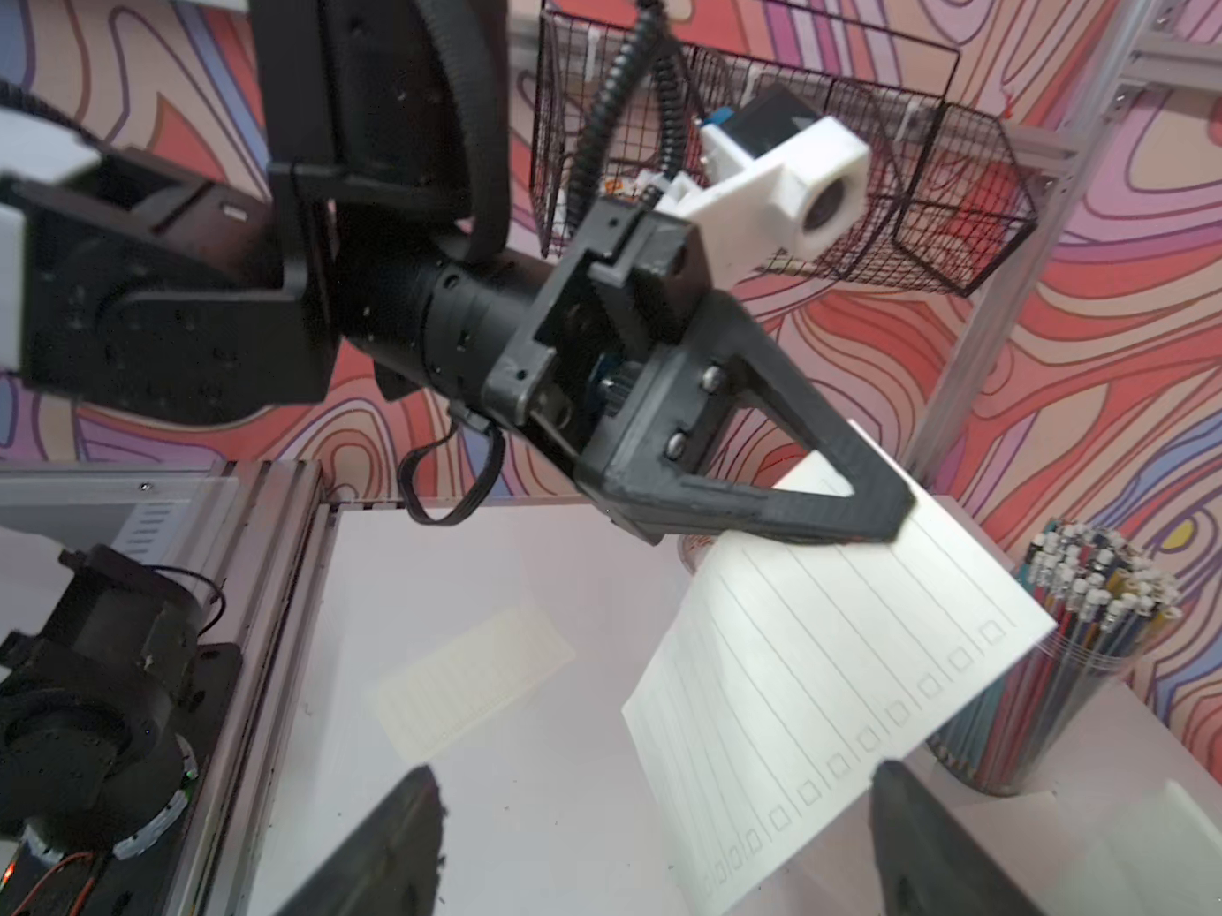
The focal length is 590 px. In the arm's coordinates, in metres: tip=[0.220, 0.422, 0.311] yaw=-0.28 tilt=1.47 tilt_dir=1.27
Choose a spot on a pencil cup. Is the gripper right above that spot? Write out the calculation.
Pencil cup: pixel (987, 746)
Where the gripper would land: below the picture
Offset right in the picture ~ 0.296 m
Offset up in the picture ~ 0.210 m
Picture right, in the arm's axes = (cos(yaw), sin(yaw)) = (cos(-0.28), sin(-0.28)) = (0.961, -0.276)
Picture up, in the arm's axes = (-sin(yaw), cos(yaw)) = (0.276, 0.961)
Move = offset right * picture right + offset up * picture up = 0.296 * (0.961, -0.276) + 0.210 * (0.276, 0.961) = (0.342, 0.120) m
New position = tip + move = (0.220, 0.422) + (0.342, 0.120) = (0.562, 0.542) m
Length of the move = sqrt(0.342**2 + 0.120**2) = 0.362 m
Lined up (within 0.02 m)? 0.362 >= 0.02, so no
